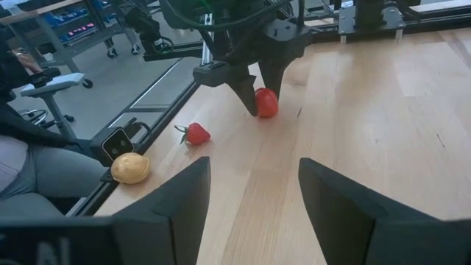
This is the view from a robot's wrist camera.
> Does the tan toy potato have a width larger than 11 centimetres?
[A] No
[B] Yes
A
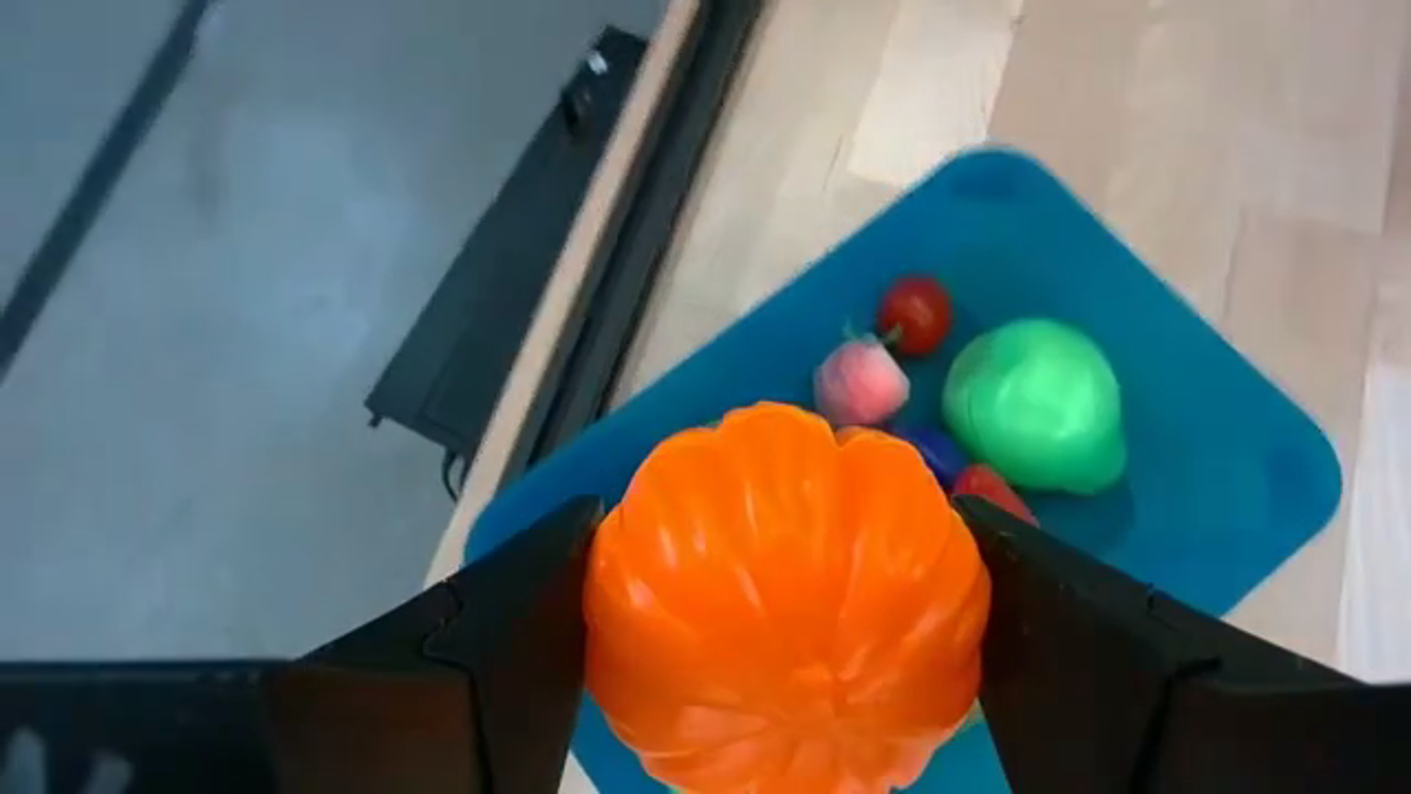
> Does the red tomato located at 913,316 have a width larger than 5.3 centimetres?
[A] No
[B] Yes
A
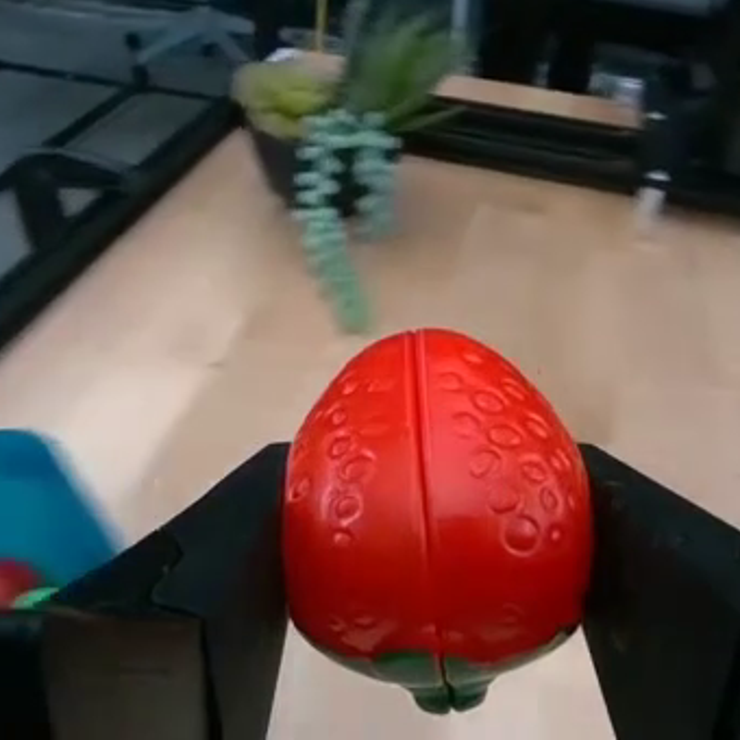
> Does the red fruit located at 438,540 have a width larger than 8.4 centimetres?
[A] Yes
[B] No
B
